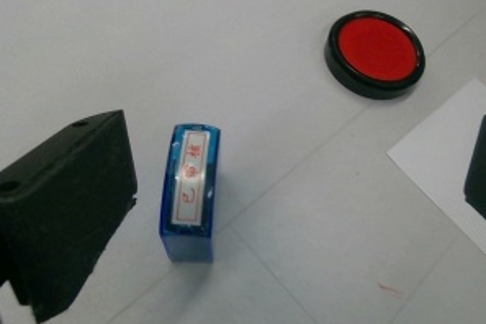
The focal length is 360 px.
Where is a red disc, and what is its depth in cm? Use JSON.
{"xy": [377, 46], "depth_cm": 24.0}
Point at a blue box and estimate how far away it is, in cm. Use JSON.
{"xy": [185, 225], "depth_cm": 12.8}
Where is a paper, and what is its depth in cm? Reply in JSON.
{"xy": [431, 154], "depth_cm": 22.4}
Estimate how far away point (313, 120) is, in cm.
22.1
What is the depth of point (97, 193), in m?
0.08
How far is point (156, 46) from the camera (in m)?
0.23
